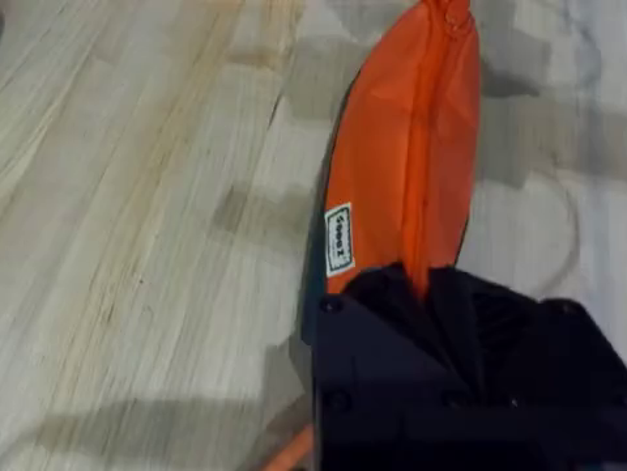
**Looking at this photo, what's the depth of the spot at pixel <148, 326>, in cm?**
26.6

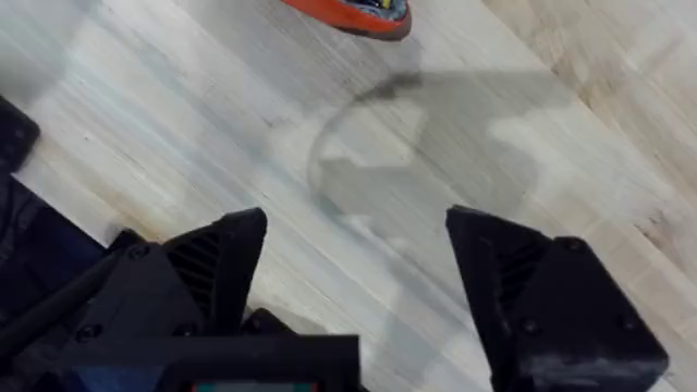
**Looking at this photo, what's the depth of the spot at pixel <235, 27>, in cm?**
37.2

